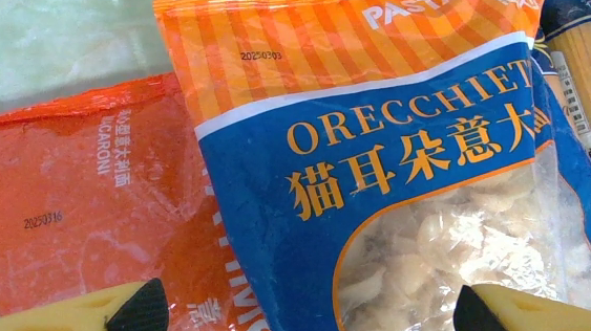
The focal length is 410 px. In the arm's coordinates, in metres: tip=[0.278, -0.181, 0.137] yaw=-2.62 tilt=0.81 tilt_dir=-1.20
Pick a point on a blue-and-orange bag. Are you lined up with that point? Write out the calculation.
Blue-and-orange bag: at (413, 170)
Spot straight below the gripper: (294, 276)
Gap right in the image ~ 0.036 m
Gap up in the image ~ 0.033 m
Image right, in the arm's axes = (cos(yaw), sin(yaw)) = (cos(-2.62), sin(-2.62)) = (-0.867, -0.498)
Image up, in the arm's axes = (-sin(yaw), cos(yaw)) = (0.498, -0.867)
Move = gap right * image right + gap up * image up = 0.036 * (-0.867, -0.498) + 0.033 * (0.498, -0.867) = (-0.015, -0.047) m
Goal = tip + move = (0.278, -0.181) + (-0.015, -0.047) = (0.263, -0.228) m
Length of the move = sqrt((-0.015)**2 + (-0.047)**2) = 0.049 m
Lined up (within 0.02 m)? 0.049 >= 0.02, so no
